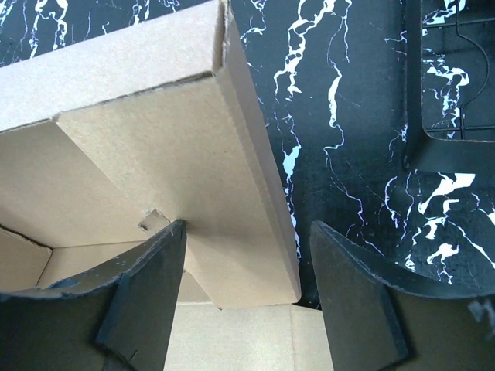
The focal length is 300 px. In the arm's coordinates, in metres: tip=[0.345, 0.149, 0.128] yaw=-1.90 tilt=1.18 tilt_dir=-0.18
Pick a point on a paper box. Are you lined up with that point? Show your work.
Paper box: pixel (133, 131)
Going straight down, the gripper lands at: (246, 228)
Error right in the image: about -0.019 m
Error up in the image: about 0.025 m
Image right, in the arm's axes = (cos(yaw), sin(yaw)) = (cos(-1.90), sin(-1.90)) = (-0.323, -0.946)
Image up, in the arm's axes = (-sin(yaw), cos(yaw)) = (0.946, -0.323)
Move = error right * image right + error up * image up = -0.019 * (-0.323, -0.946) + 0.025 * (0.946, -0.323) = (0.030, 0.010) m
Target = tip + move = (0.345, 0.149) + (0.030, 0.010) = (0.375, 0.159) m
Length of the move = sqrt(0.030^2 + 0.010^2) = 0.032 m
Lined up (within 0.02 m)? 0.032 >= 0.02, so no
